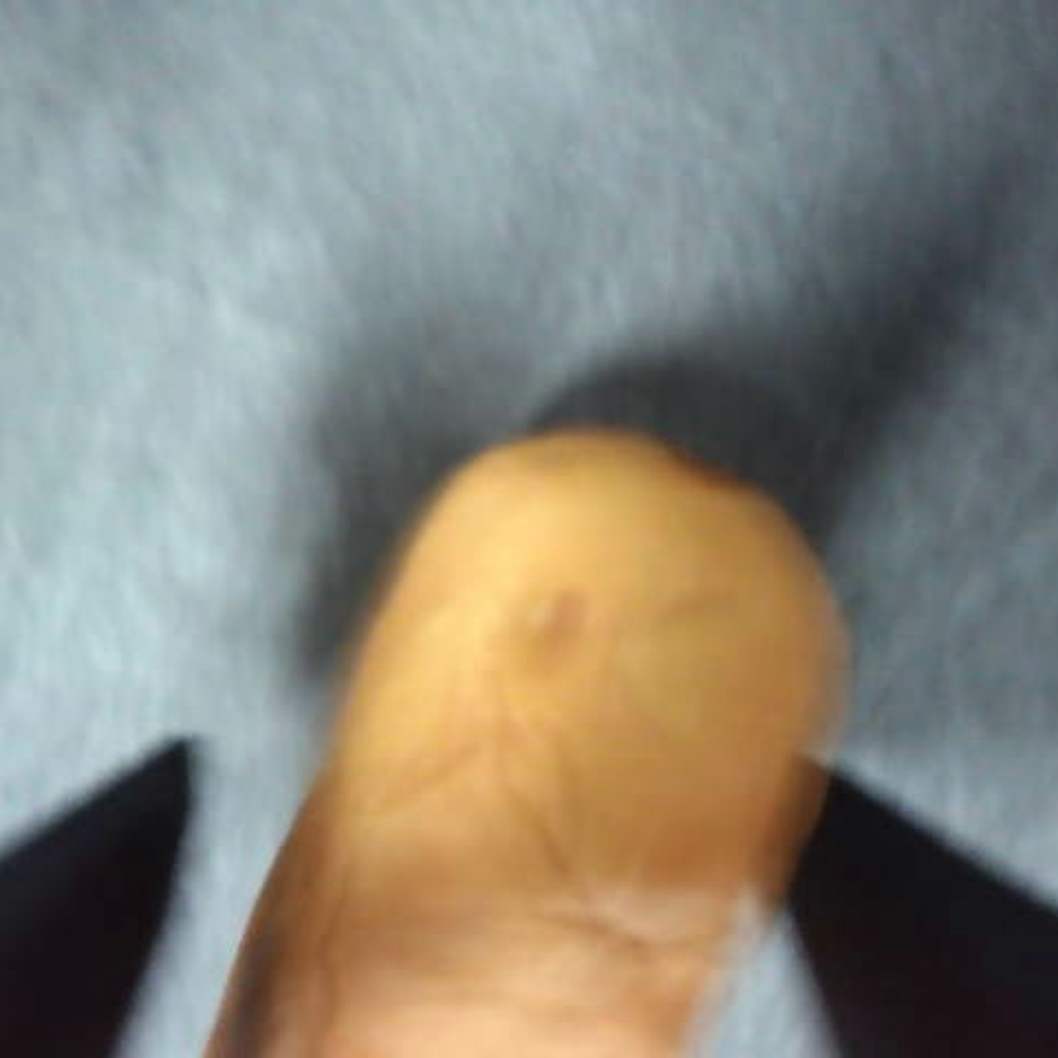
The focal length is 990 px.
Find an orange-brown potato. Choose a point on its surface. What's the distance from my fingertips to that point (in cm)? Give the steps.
Where the fingertips would meet: pixel (481, 764), depth ≈ 12.3 cm
Orange-brown potato: pixel (560, 805), depth ≈ 8.7 cm
Forward = object depth − fingertip depth = 8.7 − 12.3 = -3.6 cm
Right of the fingertips ≈ 0.7 cm
Down from the fingertips ≈ -0.5 cm
Total distance = √(forward² + right² + down²) = √((-3.6)² + 0.7² + (-0.5)²) = 3.7 cm
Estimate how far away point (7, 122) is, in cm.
12.9
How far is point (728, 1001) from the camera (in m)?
0.137
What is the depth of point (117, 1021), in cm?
9.4
